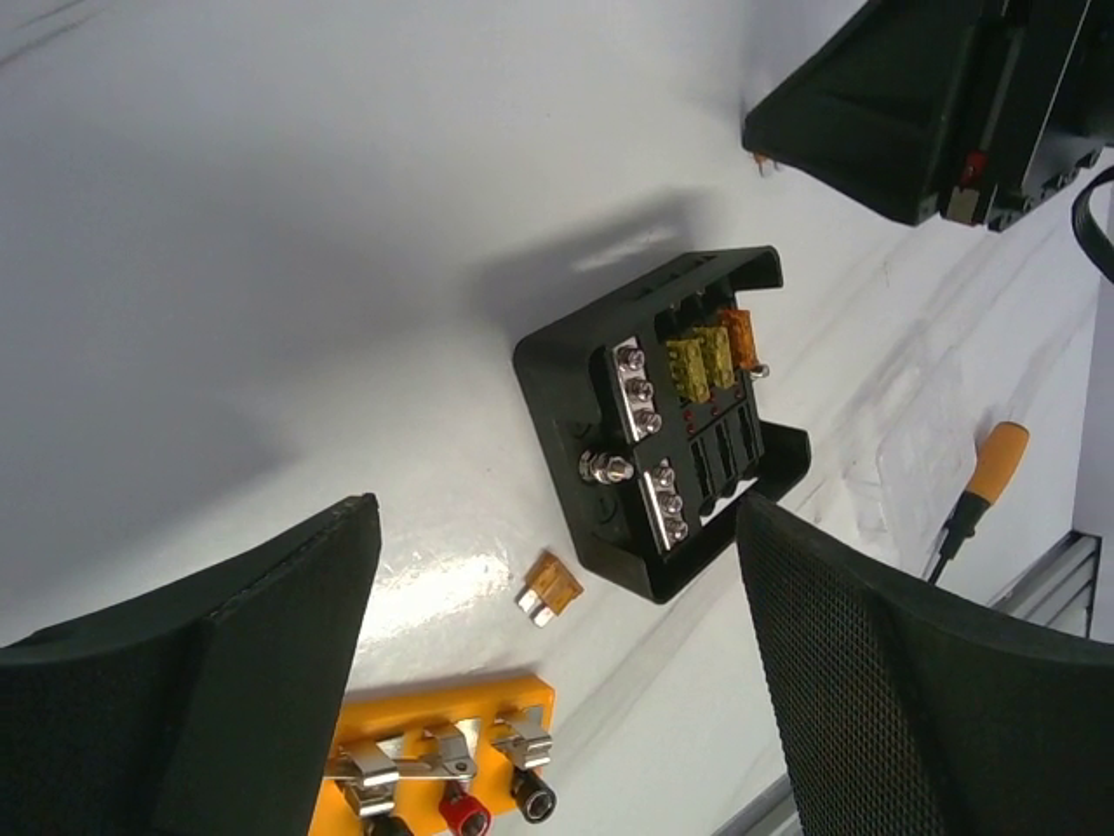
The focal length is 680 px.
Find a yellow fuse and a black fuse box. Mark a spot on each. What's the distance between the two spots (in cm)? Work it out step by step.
Yellow fuse: pixel (686, 357), depth ≈ 19.8 cm
Black fuse box: pixel (655, 439), depth ≈ 20.3 cm
Offset in the image plane ≈ 2.5 cm
Depth offset = 20.3 - 19.8 = 0.5 cm
Straight-line distance = sqrt(offset in the image plane^2 + depth offset^2) = sqrt(2.5^2 + 0.5^2) = 2.5 cm
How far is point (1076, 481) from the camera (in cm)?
58.3
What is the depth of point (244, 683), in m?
0.090
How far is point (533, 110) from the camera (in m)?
0.191
